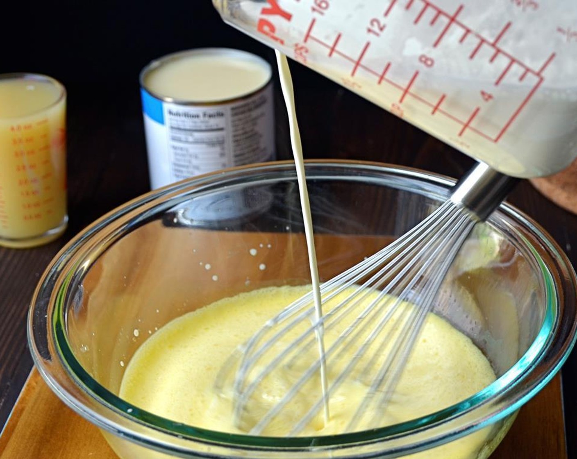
The nutrition facts label at (219, 135) is how far from the camera? Report lengths in mm.
Answer: 694 millimetres.
What's the distance from my viewpoint to the stainless steel whisk? Report lengths in mm.
Answer: 540 millimetres.
The can rim at (204, 52) or the metal whisk handle at (482, 190), farther from camera?
Answer: The can rim.
